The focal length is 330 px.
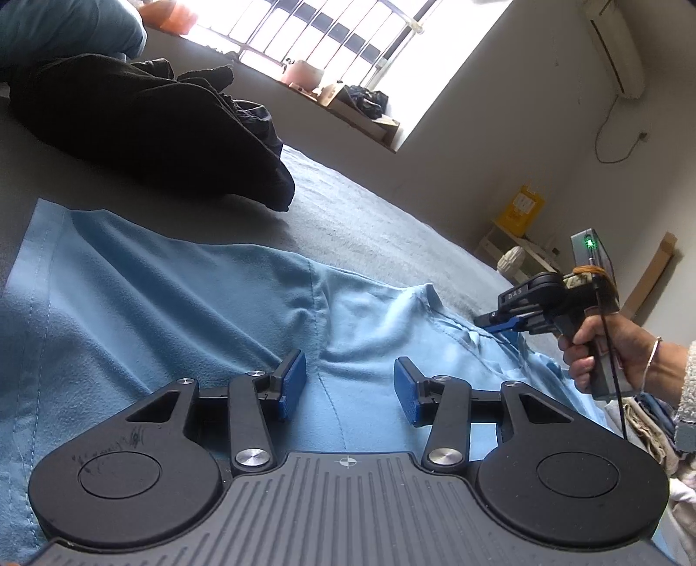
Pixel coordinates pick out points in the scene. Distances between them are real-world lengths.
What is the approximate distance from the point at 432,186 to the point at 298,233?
1.39 meters

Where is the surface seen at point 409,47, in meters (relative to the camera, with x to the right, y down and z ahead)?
(0.377, -1.513, 1.630)

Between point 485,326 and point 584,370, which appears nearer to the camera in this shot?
point 584,370

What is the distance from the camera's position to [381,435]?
0.13 m

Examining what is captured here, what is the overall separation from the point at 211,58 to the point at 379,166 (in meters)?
0.86

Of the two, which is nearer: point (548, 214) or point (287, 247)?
point (287, 247)

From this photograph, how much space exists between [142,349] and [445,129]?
156.2cm

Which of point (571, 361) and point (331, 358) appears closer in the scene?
point (331, 358)

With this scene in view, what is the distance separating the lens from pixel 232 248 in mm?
181

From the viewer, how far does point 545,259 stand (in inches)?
55.63

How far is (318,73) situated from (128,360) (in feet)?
5.65

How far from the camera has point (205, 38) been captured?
4.200 feet

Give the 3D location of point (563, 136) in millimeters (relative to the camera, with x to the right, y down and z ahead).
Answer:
(1309, -917, 1523)

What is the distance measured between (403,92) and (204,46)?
1052mm

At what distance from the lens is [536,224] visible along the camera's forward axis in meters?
1.75

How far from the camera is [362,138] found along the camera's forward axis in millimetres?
1299

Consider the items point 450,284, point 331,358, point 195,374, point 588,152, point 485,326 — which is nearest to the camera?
point 195,374

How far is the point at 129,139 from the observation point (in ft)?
0.55

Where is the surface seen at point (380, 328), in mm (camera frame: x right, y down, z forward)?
(21, 27, 214)

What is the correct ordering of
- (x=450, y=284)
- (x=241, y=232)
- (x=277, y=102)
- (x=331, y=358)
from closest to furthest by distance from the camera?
(x=331, y=358) → (x=241, y=232) → (x=450, y=284) → (x=277, y=102)

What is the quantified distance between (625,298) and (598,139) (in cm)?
112.8

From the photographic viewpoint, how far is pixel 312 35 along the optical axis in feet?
4.92

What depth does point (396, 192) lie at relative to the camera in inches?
58.24
